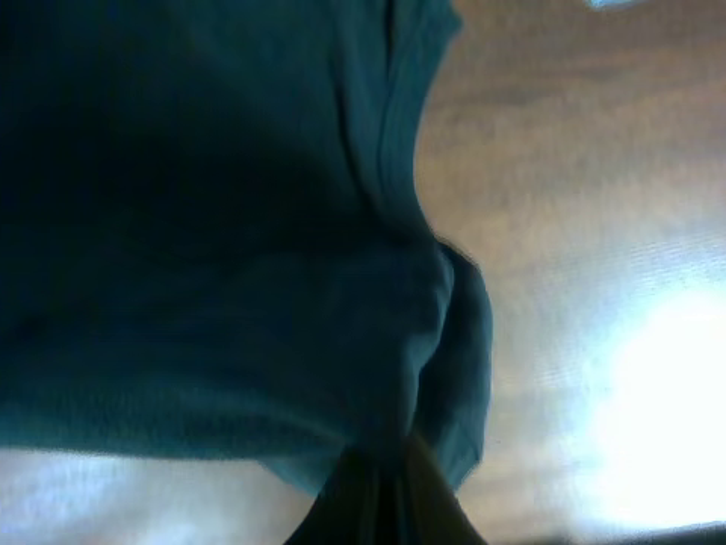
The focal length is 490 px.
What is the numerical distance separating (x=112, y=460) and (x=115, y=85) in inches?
11.07

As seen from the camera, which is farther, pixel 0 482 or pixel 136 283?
pixel 0 482

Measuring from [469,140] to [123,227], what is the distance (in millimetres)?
224

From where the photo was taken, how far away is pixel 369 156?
1.005 feet

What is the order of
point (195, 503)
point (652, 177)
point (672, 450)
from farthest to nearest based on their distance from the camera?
point (195, 503) > point (672, 450) > point (652, 177)

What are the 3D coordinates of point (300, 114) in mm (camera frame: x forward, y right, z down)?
(302, -38, -97)

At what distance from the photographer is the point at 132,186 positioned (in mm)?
312

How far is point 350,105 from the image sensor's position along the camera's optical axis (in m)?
0.299

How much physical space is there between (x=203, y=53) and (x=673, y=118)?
0.286 m

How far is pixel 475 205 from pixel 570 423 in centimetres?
16.3

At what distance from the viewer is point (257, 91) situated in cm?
29.9

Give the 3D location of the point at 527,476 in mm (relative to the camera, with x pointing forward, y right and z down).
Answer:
(340, 116, 143)

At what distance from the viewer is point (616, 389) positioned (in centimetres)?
32.0

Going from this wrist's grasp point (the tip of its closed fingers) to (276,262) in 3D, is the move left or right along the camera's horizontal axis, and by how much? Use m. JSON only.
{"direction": "left", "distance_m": 0.057}

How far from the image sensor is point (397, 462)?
0.075 meters

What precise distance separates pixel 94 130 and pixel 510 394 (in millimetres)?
318

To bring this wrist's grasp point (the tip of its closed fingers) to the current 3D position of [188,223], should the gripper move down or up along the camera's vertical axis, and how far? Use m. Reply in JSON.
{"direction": "up", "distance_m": 0.065}

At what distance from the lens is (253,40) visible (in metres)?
0.292

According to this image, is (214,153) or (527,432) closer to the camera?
(214,153)

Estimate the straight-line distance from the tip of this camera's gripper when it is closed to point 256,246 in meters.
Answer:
0.229

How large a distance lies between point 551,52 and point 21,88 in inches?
12.74

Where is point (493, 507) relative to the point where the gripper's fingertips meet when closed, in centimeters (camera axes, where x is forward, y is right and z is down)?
(25.4, 9.0, 13.5)

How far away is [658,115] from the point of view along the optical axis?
0.289m

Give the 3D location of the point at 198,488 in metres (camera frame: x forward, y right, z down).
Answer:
(0.385, -0.127, 0.167)

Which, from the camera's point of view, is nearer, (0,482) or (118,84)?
(118,84)

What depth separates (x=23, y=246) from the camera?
0.311 meters

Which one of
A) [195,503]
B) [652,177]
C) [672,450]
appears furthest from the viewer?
[195,503]
